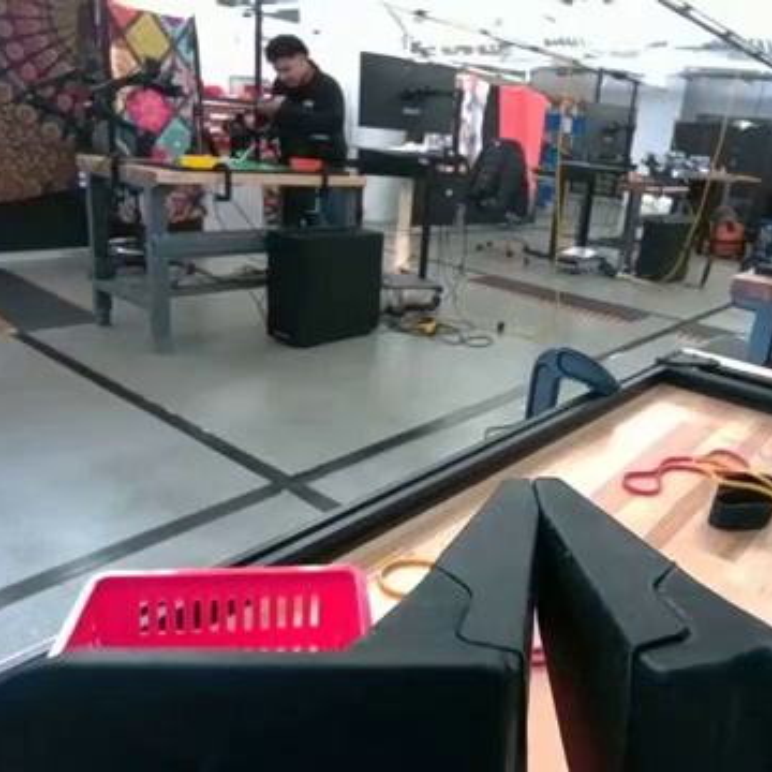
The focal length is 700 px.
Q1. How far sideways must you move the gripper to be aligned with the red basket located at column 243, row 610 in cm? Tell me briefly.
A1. Should be 10.8 cm to the left.

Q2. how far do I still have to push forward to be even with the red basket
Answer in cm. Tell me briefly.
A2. Looks like 14.7 cm.

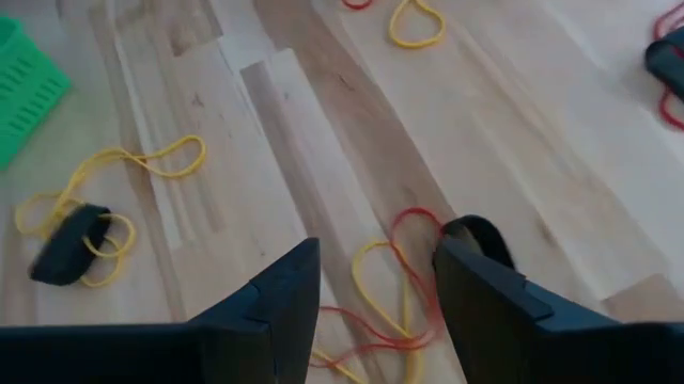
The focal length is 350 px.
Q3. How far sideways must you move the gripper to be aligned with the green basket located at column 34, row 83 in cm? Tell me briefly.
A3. Should be 24.1 cm to the left.

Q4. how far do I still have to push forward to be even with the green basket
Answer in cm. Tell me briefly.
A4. Looks like 16.7 cm.

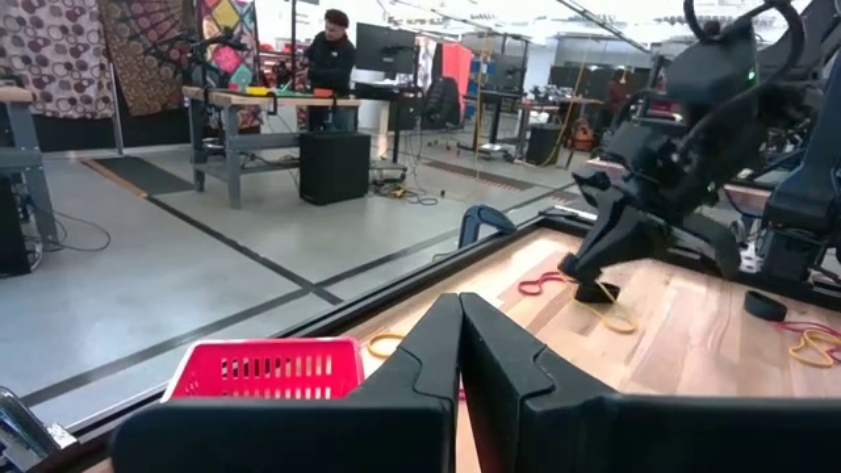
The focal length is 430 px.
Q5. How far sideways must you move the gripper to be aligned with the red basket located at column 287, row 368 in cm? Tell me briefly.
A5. Should be 10.4 cm to the left.

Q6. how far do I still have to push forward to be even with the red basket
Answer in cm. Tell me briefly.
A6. Looks like 14.8 cm.

